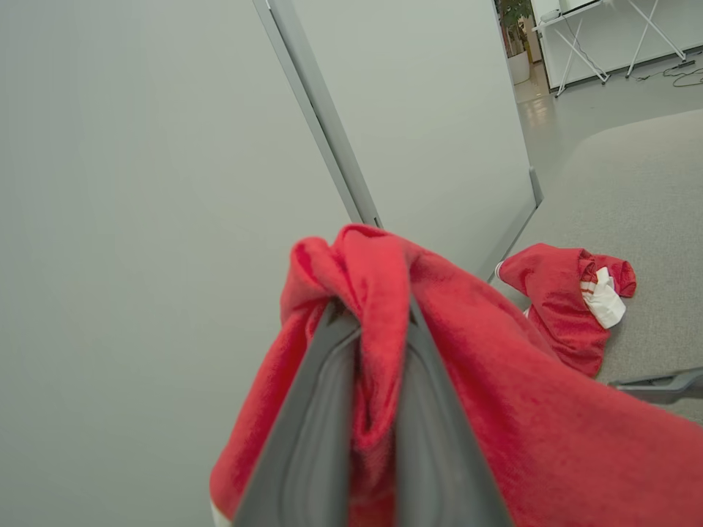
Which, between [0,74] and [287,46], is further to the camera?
[287,46]

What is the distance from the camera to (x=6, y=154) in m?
0.361

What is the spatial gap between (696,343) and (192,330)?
628 millimetres

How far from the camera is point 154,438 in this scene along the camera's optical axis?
0.474m

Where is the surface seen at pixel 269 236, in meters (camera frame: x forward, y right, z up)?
(0.601, -0.136, 0.047)

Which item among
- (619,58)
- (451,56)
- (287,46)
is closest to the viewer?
(287,46)

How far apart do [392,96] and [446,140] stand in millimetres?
246

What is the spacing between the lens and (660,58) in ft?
9.451

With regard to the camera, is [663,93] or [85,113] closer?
[85,113]

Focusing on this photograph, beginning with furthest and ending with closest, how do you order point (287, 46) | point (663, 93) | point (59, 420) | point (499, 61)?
point (663, 93)
point (499, 61)
point (287, 46)
point (59, 420)

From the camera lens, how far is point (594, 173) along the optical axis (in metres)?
0.817

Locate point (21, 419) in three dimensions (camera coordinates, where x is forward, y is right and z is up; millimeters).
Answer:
(378, -353, -168)

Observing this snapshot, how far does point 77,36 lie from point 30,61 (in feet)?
0.204

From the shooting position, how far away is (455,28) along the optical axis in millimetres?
1011

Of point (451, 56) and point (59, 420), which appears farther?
point (451, 56)

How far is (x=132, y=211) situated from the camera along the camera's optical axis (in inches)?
17.83

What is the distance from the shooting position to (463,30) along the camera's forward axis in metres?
1.042

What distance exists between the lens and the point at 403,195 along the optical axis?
854 millimetres

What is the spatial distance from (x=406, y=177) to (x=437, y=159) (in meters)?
0.156

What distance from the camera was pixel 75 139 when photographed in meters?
0.406

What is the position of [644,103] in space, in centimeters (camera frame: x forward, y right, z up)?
(237.2, 209.8, 114.4)

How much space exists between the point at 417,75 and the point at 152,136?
67.5cm

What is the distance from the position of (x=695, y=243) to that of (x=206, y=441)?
77.1cm
